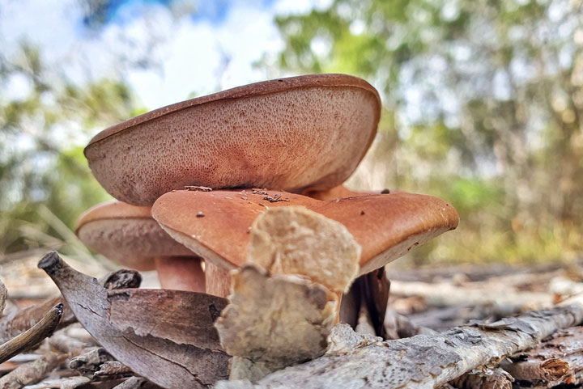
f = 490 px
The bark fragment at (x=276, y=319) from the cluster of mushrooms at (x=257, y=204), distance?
About 50 mm apart.
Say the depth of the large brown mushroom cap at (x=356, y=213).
Close to 164 mm.
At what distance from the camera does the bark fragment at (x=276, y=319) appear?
144 mm.
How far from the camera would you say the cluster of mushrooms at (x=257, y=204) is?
Close to 181 mm.
